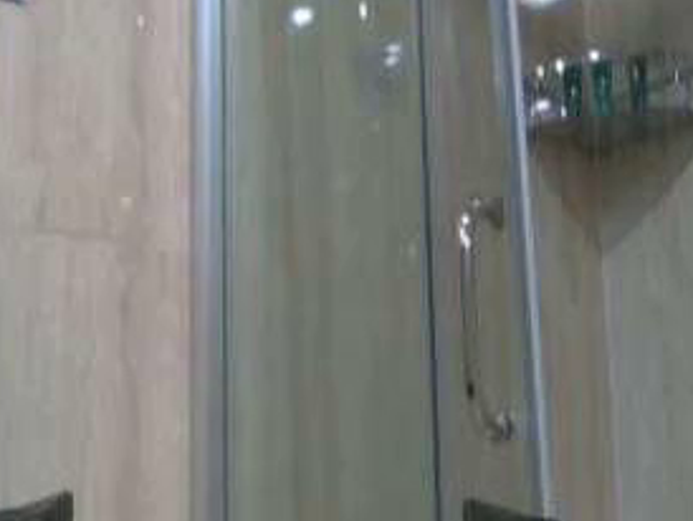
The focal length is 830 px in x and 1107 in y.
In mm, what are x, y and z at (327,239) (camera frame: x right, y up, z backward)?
(-24, 19, -924)

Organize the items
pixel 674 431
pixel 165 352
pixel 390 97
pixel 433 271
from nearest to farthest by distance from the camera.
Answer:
pixel 433 271 → pixel 390 97 → pixel 165 352 → pixel 674 431

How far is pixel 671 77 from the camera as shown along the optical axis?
155.1cm

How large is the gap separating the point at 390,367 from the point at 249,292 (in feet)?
0.99

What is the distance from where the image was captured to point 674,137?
1.57 m

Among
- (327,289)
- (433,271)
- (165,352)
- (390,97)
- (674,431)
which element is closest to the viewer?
(433,271)

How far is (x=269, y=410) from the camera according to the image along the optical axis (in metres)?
0.99

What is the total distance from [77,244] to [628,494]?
1.07m

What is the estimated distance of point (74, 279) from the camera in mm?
957

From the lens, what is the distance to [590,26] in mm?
1722

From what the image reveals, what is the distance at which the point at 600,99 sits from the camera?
5.151ft

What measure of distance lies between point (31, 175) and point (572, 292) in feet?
3.43

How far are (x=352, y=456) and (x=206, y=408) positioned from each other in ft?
0.81

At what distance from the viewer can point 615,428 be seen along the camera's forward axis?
1.60 meters

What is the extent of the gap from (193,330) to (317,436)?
0.756ft

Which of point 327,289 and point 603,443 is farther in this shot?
point 603,443

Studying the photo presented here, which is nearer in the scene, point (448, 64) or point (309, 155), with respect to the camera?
point (448, 64)

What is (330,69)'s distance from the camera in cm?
95.1

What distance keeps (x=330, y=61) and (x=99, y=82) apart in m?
0.30

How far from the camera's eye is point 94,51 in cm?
100.6

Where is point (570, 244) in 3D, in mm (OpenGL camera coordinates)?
(417, 25, -1624)

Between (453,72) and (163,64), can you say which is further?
(163,64)

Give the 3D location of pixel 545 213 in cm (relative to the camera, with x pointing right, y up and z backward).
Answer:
(35.8, 6.6, -157.0)
